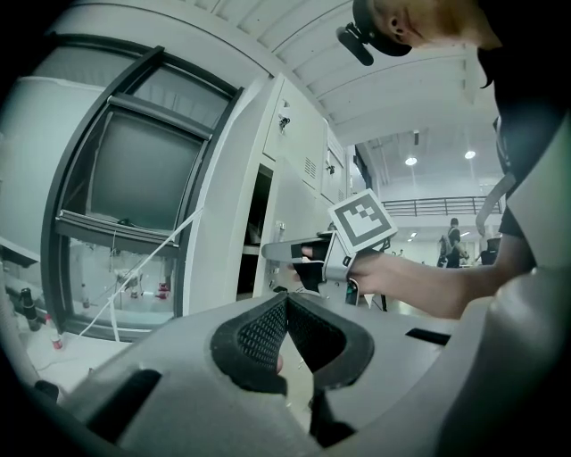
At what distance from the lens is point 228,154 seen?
45.3 cm

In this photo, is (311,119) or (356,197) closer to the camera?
(356,197)

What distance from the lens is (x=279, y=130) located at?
36.4 centimetres

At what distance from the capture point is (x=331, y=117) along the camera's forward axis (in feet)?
4.90

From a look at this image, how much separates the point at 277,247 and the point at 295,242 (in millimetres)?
31

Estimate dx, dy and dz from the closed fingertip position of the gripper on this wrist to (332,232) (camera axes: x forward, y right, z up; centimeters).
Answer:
(4.6, 4.7, 4.6)

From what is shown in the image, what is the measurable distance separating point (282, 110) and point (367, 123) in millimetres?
1663

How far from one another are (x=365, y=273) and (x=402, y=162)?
6.87m

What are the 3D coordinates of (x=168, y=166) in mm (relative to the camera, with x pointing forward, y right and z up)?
(693, -794, 407)

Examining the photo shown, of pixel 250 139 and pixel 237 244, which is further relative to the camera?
pixel 250 139

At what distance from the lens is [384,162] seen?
458.0 cm

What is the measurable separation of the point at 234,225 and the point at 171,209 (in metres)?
0.79

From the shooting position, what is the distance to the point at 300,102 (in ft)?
1.47

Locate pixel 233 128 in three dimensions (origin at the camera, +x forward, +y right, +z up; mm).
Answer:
(564, -263, 491)

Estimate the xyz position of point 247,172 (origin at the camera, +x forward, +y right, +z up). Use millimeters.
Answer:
(293, -88, 125)

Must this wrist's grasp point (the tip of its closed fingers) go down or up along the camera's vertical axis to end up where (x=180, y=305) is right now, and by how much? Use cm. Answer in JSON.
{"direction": "down", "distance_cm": 45.0}

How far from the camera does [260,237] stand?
0.61 meters

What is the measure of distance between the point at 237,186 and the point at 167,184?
0.80m

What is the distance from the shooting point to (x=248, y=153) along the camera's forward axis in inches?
12.19

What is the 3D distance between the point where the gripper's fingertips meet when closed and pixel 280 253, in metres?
0.09

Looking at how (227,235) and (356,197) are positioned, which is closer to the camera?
(356,197)

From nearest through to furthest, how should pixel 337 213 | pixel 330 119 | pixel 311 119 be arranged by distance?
pixel 337 213
pixel 311 119
pixel 330 119

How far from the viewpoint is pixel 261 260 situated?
0.23 meters

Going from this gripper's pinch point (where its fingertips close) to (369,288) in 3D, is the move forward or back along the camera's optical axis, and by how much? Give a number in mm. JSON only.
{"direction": "forward", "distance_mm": 46}

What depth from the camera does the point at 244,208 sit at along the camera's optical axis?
289mm

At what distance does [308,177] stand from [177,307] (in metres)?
1.05

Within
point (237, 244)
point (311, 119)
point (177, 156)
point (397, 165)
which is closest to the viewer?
point (237, 244)
